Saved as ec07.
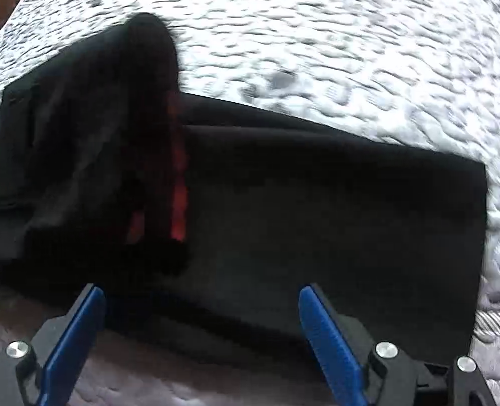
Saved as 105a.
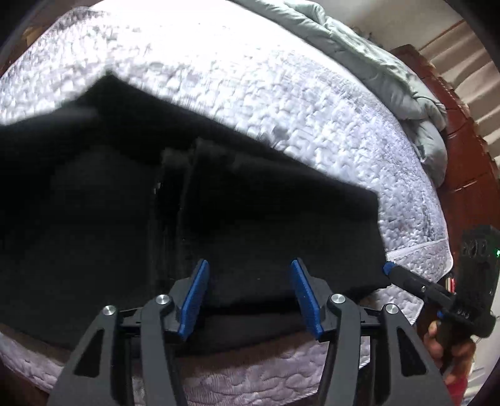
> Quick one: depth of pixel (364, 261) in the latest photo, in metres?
0.185
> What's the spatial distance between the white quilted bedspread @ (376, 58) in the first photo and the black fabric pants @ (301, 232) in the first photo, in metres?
0.170
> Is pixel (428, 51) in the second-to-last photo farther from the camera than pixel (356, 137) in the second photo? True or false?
False.
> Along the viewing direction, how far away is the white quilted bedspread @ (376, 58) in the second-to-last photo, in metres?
0.230
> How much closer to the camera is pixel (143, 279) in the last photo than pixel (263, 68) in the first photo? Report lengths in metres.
0.138
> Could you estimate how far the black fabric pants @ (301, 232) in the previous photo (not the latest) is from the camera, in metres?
0.186
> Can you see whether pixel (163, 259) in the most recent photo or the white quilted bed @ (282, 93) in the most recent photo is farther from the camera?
white quilted bed @ (282, 93) in the most recent photo
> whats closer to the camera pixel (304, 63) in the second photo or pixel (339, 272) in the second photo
pixel (339, 272) in the second photo
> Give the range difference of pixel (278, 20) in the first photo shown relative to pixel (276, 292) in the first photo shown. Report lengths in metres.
0.092
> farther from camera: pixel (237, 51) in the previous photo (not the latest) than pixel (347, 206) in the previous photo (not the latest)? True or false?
True.
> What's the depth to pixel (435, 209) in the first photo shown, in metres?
0.177
